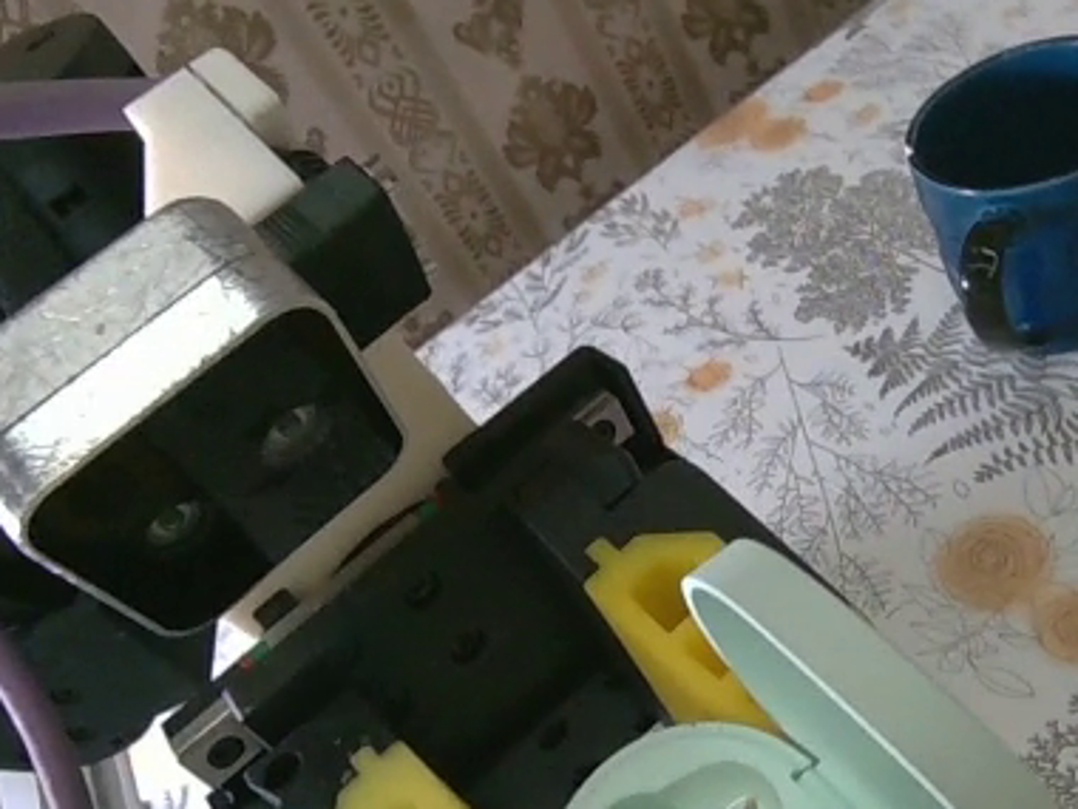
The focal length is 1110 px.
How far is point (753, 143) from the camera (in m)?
0.618
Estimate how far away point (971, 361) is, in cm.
44.8
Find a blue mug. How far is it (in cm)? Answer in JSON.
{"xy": [1036, 149], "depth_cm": 43.1}
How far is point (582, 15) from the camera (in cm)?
66.2
